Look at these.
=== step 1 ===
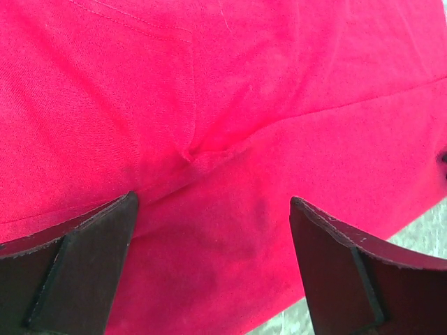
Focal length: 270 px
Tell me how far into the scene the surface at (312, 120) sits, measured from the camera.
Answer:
8.9 inches
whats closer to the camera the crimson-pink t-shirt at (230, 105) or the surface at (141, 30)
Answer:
the surface at (141, 30)
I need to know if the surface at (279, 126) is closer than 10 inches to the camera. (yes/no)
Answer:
yes
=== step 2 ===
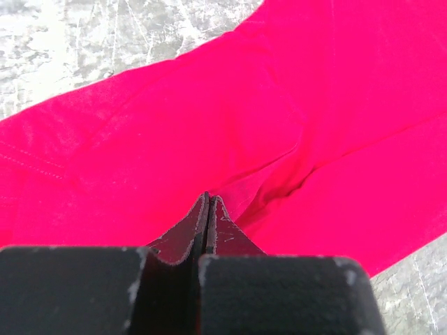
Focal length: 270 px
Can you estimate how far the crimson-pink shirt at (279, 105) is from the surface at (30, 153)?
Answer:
8.4 inches
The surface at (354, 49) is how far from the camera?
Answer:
12.2 inches
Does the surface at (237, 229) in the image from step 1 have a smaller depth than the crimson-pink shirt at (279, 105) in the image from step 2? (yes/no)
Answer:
yes
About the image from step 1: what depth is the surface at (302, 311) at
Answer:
8.2 inches
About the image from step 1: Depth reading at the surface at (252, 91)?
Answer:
7.8 inches
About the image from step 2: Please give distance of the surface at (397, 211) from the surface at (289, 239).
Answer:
5.8 inches
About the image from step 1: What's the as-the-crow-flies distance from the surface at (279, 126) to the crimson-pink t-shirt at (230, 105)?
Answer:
1.7 inches
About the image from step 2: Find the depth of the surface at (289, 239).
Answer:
10.2 inches
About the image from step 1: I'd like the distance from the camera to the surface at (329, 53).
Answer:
9.7 inches
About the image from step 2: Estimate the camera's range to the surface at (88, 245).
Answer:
8.2 inches
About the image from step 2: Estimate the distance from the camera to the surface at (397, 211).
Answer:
12.2 inches
